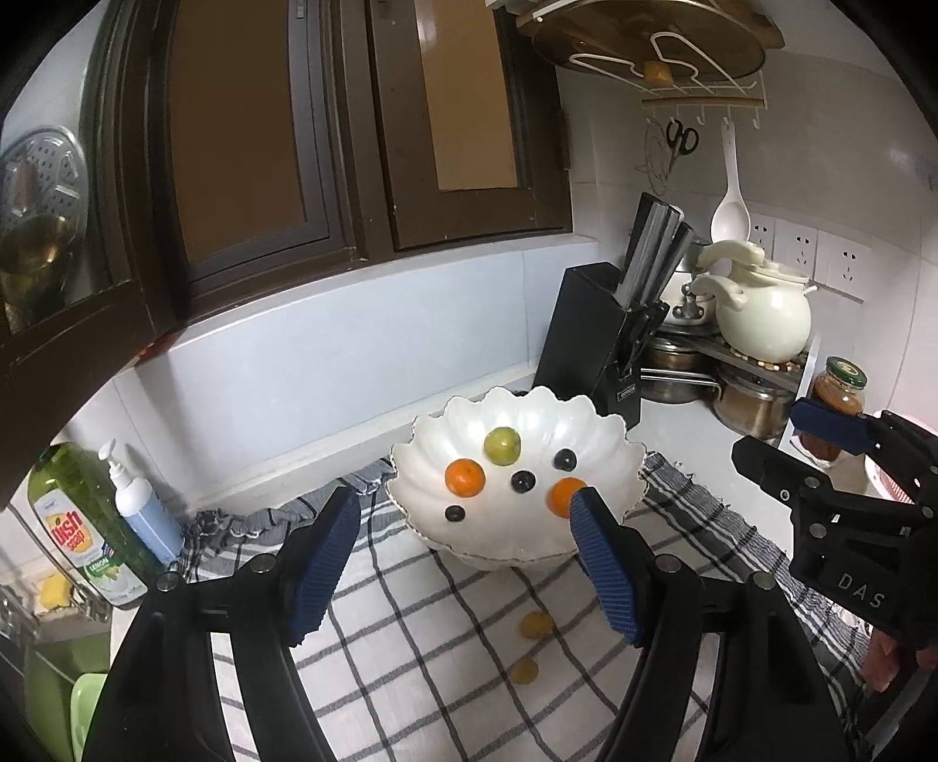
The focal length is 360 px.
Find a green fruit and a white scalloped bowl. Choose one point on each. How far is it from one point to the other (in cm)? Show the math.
Green fruit: pixel (502, 445), depth ≈ 44.3 cm
White scalloped bowl: pixel (609, 445), depth ≈ 41.6 cm
Offset across the image ≈ 13.1 cm
Depth offset = 44.3 - 41.6 = 2.7 cm
Straight-line distance = sqrt(offset across the image^2 + depth offset^2) = sqrt(13.1^2 + 2.7^2) = 13.4 cm
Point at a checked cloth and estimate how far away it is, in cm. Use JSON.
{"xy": [411, 645], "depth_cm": 26.8}
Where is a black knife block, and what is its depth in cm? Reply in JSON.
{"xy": [604, 346], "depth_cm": 42.0}
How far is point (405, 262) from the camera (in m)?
0.47
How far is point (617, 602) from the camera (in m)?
0.07
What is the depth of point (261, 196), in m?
0.41
